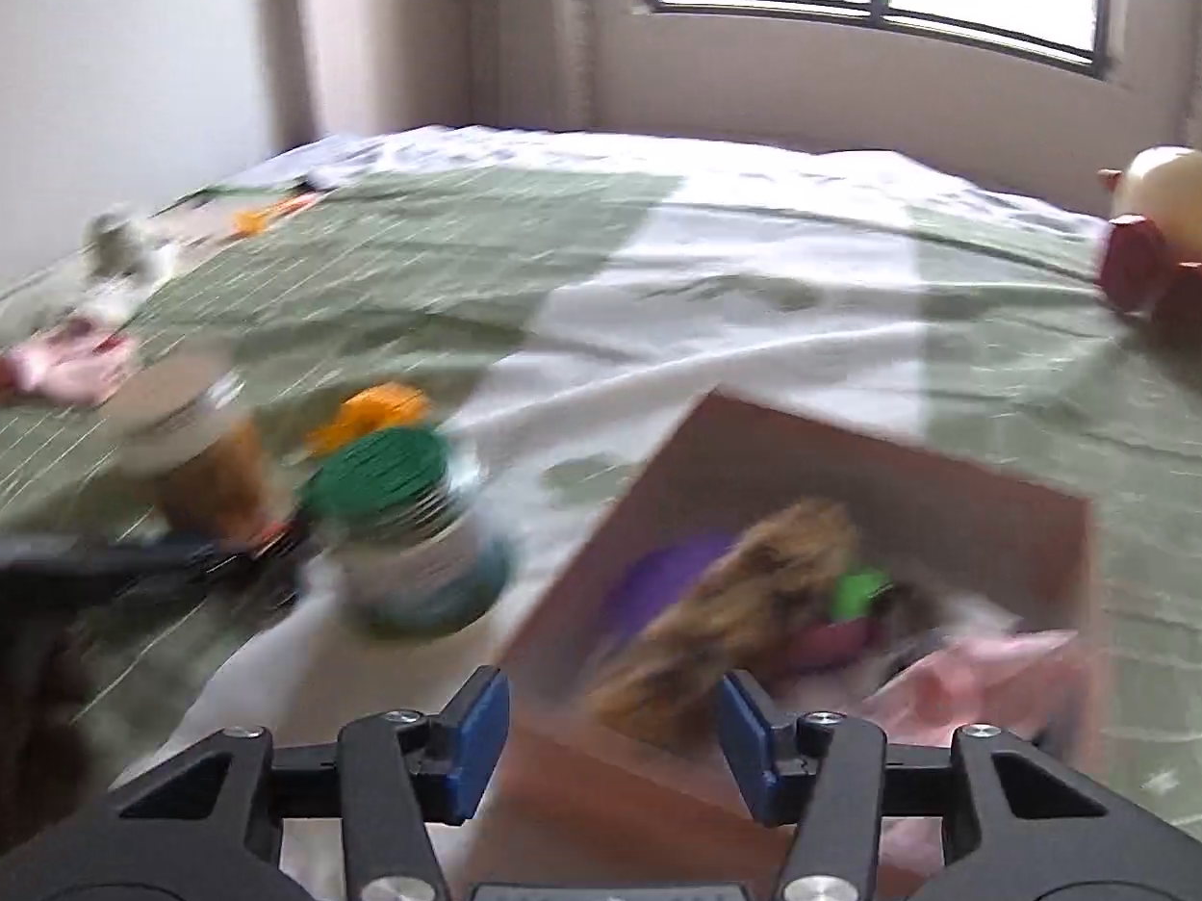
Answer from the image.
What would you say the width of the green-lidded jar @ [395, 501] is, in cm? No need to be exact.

7 centimetres.

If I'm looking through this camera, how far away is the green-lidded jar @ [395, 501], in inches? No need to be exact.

11 inches.

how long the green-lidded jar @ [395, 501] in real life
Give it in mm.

93 millimetres.

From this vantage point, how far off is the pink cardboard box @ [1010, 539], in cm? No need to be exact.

30 centimetres.

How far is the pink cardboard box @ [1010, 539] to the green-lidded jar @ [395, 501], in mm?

269 millimetres.

